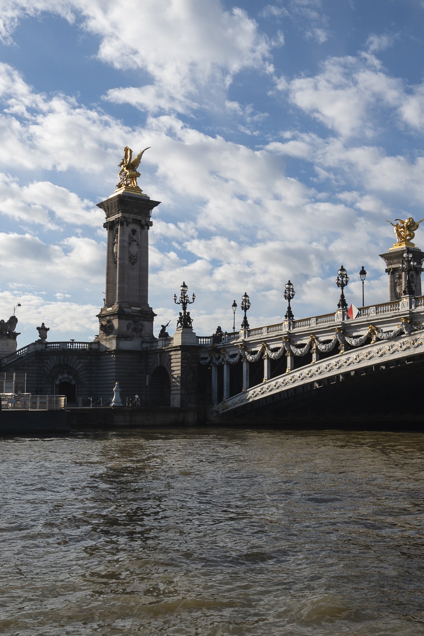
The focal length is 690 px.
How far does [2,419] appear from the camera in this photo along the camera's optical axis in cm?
4087

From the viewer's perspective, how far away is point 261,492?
18376 millimetres

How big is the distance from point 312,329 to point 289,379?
3.98 metres

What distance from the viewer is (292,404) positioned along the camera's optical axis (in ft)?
172

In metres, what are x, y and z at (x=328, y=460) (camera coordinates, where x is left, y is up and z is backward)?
(-4.58, -5.61, -26.99)

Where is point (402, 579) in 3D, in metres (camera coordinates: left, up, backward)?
(-2.77, -3.82, -9.91)

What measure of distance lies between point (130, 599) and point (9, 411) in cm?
3401

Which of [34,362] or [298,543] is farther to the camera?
[34,362]

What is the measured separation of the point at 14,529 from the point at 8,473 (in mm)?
9609

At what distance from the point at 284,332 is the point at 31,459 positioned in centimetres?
2710

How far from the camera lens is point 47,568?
34.3 ft

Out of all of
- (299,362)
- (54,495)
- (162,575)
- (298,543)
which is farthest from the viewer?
(299,362)

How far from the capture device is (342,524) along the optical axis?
13.9 meters

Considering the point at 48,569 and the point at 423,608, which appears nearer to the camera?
the point at 423,608

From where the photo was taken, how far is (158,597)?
915 cm

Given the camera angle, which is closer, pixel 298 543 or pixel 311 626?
pixel 311 626

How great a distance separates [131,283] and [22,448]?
123 feet

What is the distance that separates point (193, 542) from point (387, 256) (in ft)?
208

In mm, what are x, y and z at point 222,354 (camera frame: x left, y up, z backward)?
(-902, -3123, -58510)

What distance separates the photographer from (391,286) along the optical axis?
7182cm

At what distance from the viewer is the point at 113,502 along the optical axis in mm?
16666

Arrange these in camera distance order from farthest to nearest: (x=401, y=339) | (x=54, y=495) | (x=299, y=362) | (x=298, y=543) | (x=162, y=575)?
(x=299, y=362) → (x=401, y=339) → (x=54, y=495) → (x=298, y=543) → (x=162, y=575)

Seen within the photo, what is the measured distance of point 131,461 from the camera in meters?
27.2
